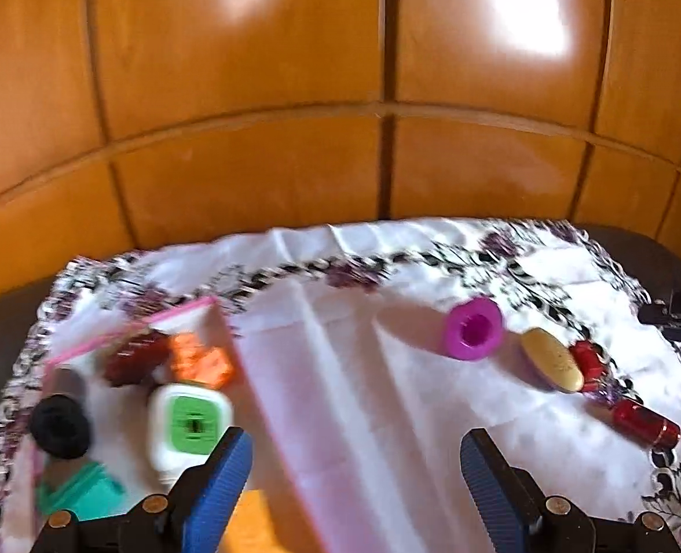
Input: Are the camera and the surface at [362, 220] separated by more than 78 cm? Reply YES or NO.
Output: NO
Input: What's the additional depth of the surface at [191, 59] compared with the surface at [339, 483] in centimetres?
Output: 16.3 cm more distance.
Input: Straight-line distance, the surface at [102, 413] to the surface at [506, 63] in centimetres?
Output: Roughly 64.9 cm in a straight line.
